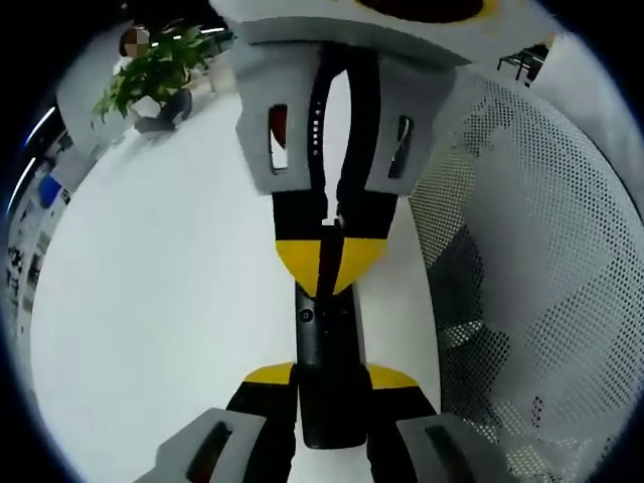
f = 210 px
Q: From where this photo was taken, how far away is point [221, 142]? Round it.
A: ~27 centimeters
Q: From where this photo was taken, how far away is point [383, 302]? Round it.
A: ~15 centimeters
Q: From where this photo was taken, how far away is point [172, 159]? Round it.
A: ~26 centimeters
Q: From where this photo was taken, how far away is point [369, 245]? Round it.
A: ~11 centimeters
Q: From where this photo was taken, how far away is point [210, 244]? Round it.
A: ~18 centimeters
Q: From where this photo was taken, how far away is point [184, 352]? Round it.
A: ~13 centimeters
